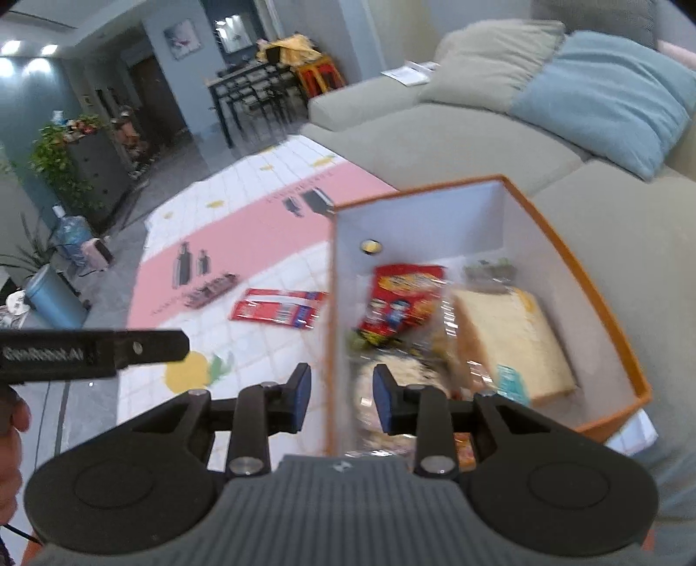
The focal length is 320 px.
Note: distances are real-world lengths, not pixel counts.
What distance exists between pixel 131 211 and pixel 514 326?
3245 mm

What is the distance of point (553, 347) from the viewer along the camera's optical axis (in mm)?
243

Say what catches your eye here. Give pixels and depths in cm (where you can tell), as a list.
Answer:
- red snack bag (400, 301): 35.2 cm
- small dark packet (211, 290): 48.9 cm
- wrapped bread slice (513, 344): 23.9 cm
- flat red packet (279, 309): 42.8 cm
- water bottle (70, 235)

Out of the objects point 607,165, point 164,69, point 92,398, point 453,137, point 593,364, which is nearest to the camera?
point 593,364

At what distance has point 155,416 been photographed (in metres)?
0.070

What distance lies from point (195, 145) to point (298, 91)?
1679 mm

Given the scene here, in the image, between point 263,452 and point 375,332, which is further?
point 375,332

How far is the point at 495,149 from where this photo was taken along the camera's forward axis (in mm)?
599

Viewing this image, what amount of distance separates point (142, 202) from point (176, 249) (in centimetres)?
262.8

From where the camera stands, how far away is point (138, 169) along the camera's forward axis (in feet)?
11.792

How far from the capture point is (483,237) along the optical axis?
15.30 inches

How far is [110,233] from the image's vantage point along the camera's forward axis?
2.299 meters

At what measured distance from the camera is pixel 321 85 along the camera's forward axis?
2338 millimetres

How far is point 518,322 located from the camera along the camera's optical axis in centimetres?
25.9

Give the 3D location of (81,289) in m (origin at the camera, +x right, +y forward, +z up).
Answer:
(-1.828, 1.723, 0.033)

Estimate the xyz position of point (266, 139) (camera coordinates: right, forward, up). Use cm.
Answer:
(-73.4, 278.9, 147.2)

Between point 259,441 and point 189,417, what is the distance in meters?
0.022

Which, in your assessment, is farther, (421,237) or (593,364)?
(421,237)
